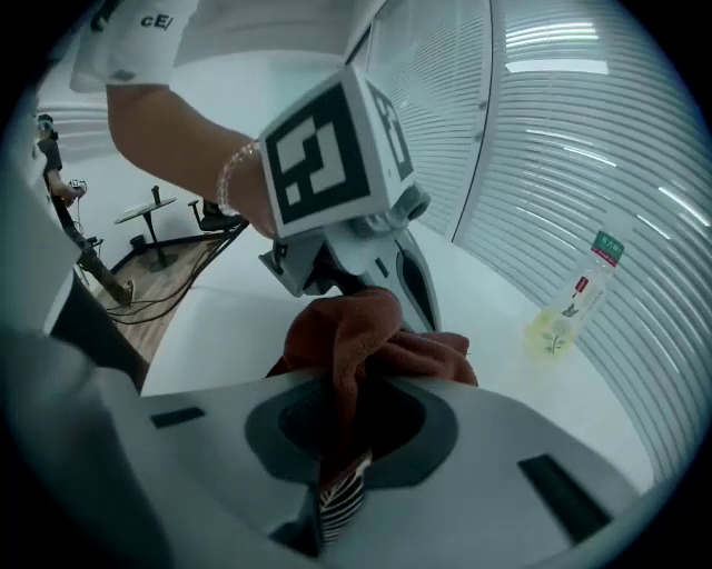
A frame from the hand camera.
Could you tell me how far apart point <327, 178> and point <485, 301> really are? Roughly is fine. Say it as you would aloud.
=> Twelve inches.
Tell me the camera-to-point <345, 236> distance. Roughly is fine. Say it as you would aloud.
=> Three inches.
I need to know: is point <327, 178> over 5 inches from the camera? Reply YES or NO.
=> NO.
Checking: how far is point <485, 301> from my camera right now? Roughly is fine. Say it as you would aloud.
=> Nine inches.
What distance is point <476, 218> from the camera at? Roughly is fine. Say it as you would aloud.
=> Fourteen inches.
